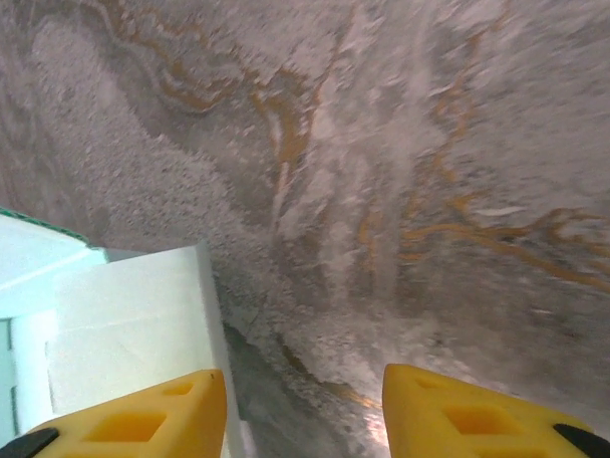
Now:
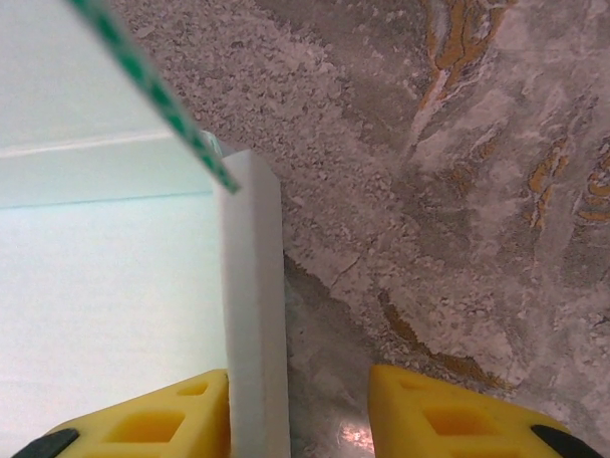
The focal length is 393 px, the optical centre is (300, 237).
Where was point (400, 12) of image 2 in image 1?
[252, 127]
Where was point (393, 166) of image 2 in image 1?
[267, 239]
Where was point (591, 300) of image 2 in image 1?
[423, 327]
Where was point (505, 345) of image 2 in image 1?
[369, 371]
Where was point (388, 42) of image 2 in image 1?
[249, 150]
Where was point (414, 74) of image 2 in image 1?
[268, 169]
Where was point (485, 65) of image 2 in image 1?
[310, 153]
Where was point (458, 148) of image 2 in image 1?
[305, 218]
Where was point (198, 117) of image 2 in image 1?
[152, 223]
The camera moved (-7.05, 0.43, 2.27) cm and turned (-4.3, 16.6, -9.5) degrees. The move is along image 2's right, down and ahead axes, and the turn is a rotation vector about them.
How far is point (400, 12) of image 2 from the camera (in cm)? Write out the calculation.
In image 1: (252, 127)
Lens distortion: small
Corrected for the turn = (252, 127) rotated by (4.3, -16.6, 9.5) degrees = (150, 67)
Disparity in x = 150 - 400 = -250 px
Pixels from centre = 150 - 300 = -150 px
Depth = (focal length · move right - pixels from centre · move ahead) / disparity = (393 · (-7.05) - (-150) · 2.27) / (-250) = (-2770.65 - (-340.5)) / (-250) = -2430.15 / (-250) = 9.7 cm
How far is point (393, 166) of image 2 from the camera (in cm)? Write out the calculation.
In image 1: (267, 239)
Lens distortion: small
Corrected for the turn = (267, 239) rotated by (4.3, -16.6, 9.5) degrees = (149, 193)
Disparity in x = 149 - 393 = -244 px
Pixels from centre = 149 - 300 = -151 px
Depth = (focal length · move right - pixels from centre · move ahead) / disparity = (393 · (-7.05) - (-151) · 2.27) / (-244) = (-2770.65 - (-342.77)) / (-244) = -2427.88 / (-244) = 10.0 cm
